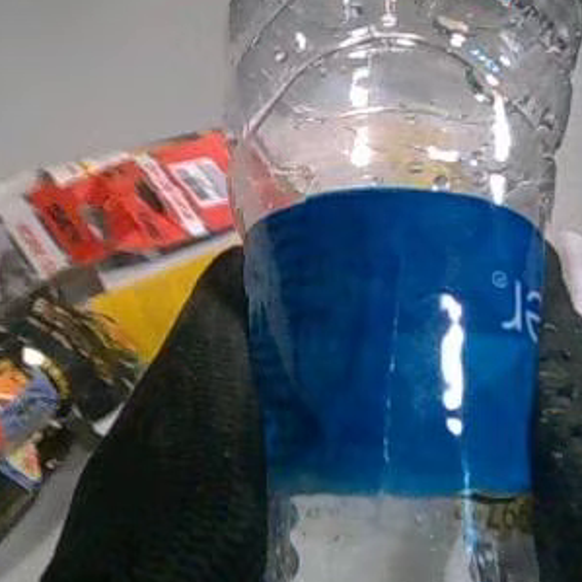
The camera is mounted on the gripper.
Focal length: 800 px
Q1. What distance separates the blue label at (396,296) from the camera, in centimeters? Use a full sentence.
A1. Measured from the camera, the blue label at (396,296) is 6.4 centimeters away.

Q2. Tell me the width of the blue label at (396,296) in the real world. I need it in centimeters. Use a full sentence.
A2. Edge to edge, the blue label at (396,296) spans 2.4 centimeters.

